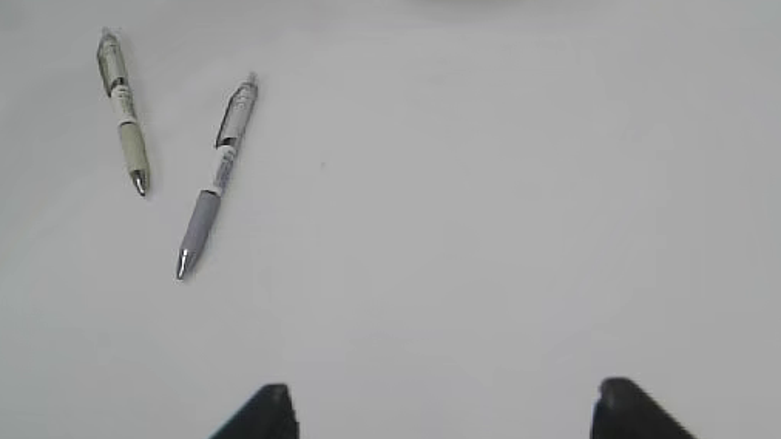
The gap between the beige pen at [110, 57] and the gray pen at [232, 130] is 4 cm.
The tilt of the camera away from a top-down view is 32°.
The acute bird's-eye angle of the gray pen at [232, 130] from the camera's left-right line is 79°.
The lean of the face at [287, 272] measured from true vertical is 90°.
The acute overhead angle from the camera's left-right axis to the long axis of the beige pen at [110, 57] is 69°.
